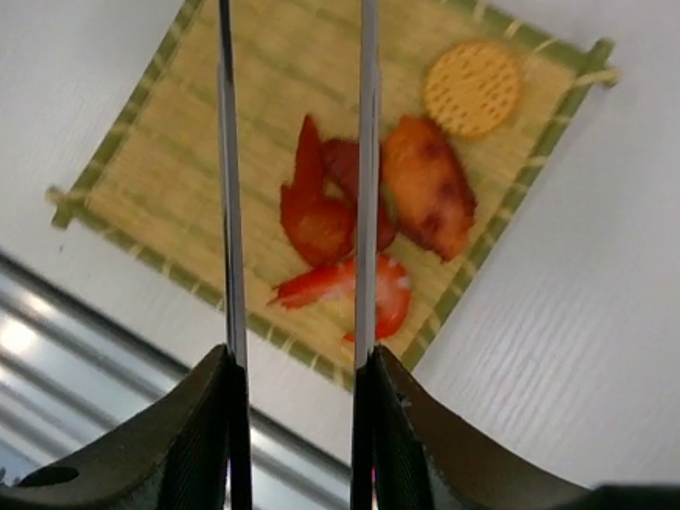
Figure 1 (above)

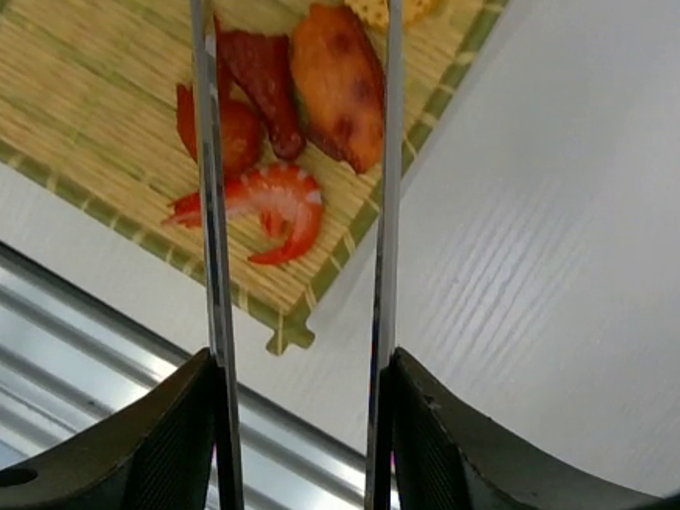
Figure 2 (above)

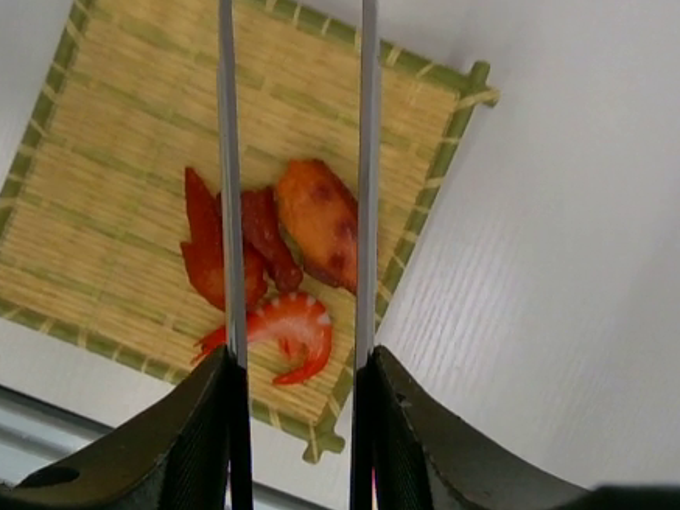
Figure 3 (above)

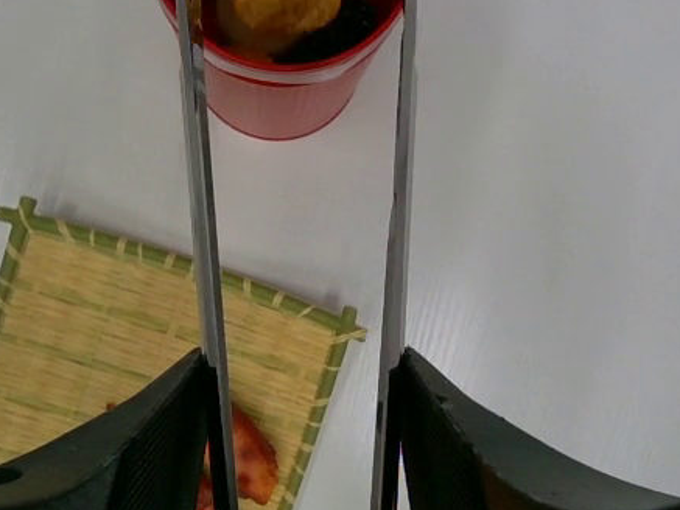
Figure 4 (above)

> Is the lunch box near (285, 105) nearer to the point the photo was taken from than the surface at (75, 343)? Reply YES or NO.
YES
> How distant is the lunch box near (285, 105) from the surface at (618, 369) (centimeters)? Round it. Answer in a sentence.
They're about 28 cm apart.
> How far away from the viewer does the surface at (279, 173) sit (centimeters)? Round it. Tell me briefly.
38 cm.
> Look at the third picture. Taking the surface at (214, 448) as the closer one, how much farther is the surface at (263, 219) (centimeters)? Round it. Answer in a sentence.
The surface at (263, 219) is 22 cm farther back.
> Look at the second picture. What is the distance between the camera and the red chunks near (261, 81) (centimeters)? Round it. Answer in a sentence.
The depth is 27 cm.
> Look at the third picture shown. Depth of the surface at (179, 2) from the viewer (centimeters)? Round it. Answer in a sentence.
The surface at (179, 2) sits about 31 cm away.
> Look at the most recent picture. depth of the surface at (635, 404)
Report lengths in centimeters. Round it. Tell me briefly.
41 cm, roughly.
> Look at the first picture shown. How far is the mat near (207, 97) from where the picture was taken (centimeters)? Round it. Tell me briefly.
34 cm or so.
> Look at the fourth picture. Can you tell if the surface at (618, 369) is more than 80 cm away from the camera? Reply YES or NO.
NO
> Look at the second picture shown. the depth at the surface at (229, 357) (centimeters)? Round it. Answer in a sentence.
It's roughly 31 cm from the lens.
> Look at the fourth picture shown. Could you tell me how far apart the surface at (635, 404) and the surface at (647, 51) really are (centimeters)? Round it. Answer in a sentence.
It's about 23 cm.
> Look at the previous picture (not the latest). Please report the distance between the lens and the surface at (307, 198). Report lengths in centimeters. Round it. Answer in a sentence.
The surface at (307, 198) sits about 31 cm away.
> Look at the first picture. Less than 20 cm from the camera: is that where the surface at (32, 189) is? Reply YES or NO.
NO
